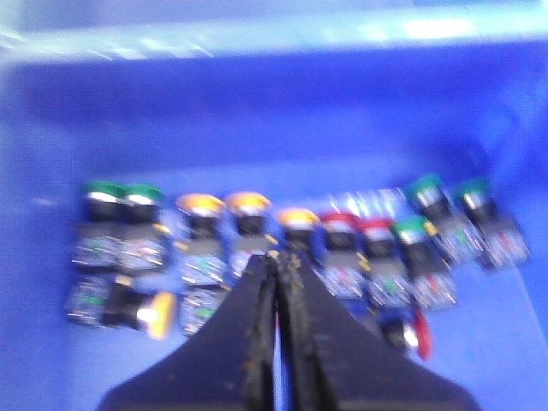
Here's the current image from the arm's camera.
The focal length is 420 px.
Query: Depth of the spot at pixel (522,28) from the viewer, in millimetres? Return JSON.
Result: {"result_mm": 296}
Query: the depth at the spot at pixel (14,185), in millimetres? Return JSON.
Result: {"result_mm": 268}
Query: Nearer to camera: the spot at pixel (489,32), or the spot at pixel (241,223)? Return JSON.
Result: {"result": "spot at pixel (489,32)"}
Query: How far off is the spot at pixel (483,26) from whoever took this picture, in millimetres? Return JSON.
Result: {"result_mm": 295}
Query: From where this photo was taken, how far away is the spot at pixel (121,121), in millimetres? Return JSON.
Result: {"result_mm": 324}
